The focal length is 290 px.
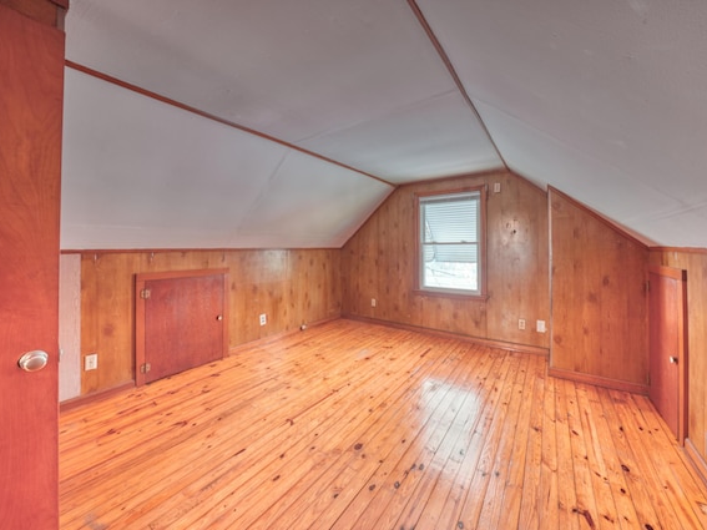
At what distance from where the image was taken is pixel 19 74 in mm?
847

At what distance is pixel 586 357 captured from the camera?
2562 millimetres

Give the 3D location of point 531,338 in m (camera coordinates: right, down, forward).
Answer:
(2.10, 0.86, 3.32)

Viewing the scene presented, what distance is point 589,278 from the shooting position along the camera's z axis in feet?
8.33

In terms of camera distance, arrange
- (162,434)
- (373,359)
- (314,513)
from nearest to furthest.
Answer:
(314,513) → (162,434) → (373,359)

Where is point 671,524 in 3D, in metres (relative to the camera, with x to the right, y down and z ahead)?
(1.43, 1.17, 1.24)

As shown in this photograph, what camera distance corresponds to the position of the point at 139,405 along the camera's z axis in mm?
2438

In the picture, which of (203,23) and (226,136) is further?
(226,136)

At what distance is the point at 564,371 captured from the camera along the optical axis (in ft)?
8.74

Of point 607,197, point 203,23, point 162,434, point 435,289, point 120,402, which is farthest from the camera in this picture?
point 435,289

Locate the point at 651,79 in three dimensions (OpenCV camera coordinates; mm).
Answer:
(708, -440, 655)

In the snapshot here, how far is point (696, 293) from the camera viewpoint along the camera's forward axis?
62.3 inches

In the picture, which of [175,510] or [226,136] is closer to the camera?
[175,510]

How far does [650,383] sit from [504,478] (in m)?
1.77

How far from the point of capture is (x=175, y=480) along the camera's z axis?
64.7 inches

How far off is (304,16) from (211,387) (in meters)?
2.81

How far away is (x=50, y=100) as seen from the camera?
90 centimetres

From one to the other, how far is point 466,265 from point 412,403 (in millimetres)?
2204

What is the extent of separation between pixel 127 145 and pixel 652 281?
3845 mm

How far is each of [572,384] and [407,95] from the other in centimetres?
279

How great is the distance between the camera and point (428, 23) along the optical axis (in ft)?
3.73

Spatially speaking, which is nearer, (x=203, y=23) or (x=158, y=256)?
(x=203, y=23)

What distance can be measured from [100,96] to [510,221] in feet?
12.2
